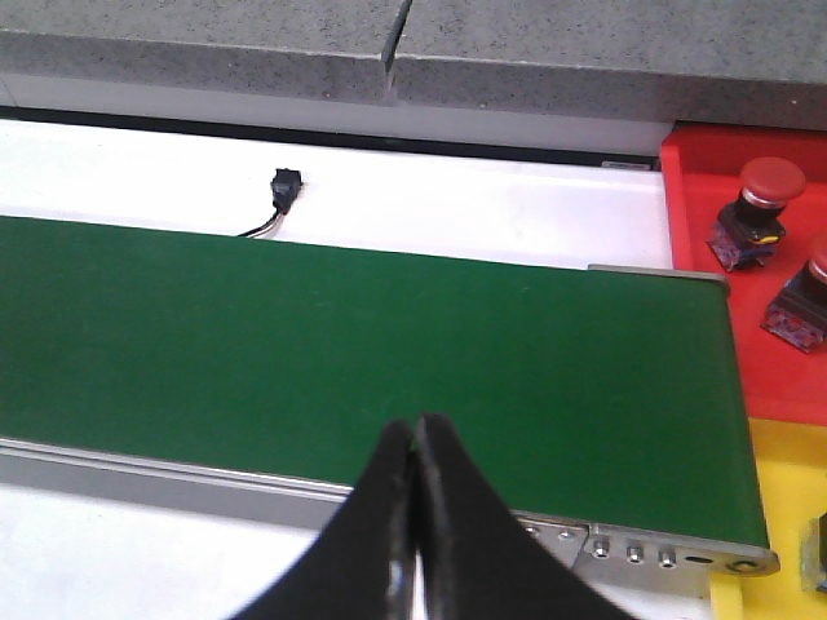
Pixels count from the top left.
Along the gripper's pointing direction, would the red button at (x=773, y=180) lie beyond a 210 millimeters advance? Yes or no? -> yes
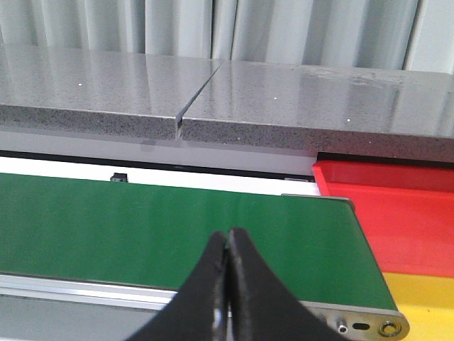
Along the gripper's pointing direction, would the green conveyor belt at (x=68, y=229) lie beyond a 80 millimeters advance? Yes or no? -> yes
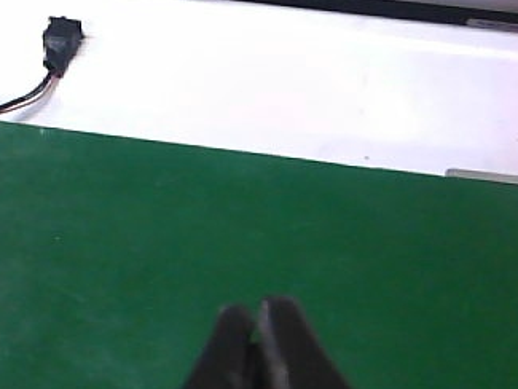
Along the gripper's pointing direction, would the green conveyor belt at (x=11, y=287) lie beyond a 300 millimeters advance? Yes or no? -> no
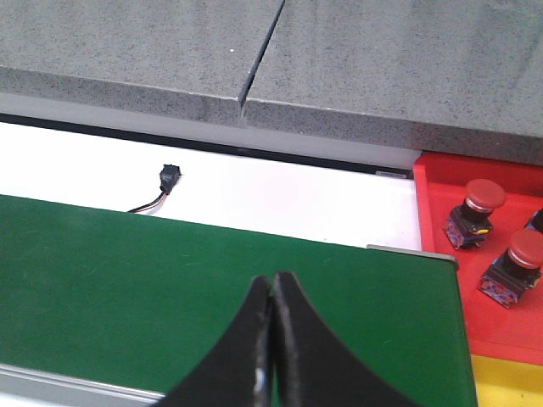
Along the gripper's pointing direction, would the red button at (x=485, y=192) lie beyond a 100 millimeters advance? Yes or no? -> yes
